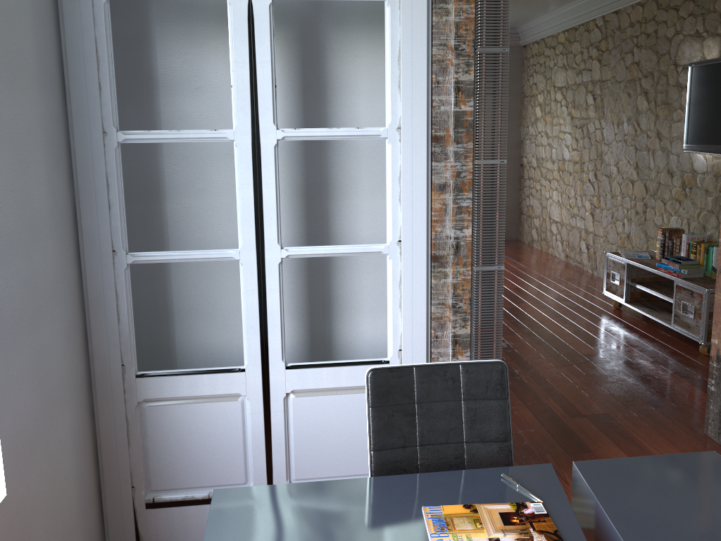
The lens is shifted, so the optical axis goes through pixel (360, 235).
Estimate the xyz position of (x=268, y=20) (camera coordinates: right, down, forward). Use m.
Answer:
(-0.32, -0.75, 2.16)

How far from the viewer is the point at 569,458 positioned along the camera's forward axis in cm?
308

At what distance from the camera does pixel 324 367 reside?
2.38m

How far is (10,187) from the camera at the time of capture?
1.70 metres

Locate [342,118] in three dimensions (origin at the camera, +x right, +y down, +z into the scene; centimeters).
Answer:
(-7, -49, 259)

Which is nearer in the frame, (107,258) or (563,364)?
(107,258)

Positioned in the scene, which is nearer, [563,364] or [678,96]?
[563,364]

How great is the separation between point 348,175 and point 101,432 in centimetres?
138

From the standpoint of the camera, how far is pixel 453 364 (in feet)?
6.10

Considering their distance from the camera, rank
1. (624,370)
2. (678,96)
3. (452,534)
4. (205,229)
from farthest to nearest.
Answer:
(678,96) > (624,370) > (205,229) > (452,534)

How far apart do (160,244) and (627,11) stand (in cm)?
545

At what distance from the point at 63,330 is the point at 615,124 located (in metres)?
5.85

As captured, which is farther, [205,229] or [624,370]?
[624,370]

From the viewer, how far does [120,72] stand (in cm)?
246

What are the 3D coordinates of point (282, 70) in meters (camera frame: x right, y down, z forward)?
(-0.32, -0.67, 2.53)

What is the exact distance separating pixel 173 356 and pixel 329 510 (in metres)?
1.32

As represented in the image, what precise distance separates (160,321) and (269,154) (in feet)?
3.05

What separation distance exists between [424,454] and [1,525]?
1.13m

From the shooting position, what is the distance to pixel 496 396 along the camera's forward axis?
185 cm

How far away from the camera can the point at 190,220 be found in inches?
102

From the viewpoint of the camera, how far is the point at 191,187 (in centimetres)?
256

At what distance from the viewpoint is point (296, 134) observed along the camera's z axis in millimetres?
2229

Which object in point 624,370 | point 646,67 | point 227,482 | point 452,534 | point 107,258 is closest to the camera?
point 452,534
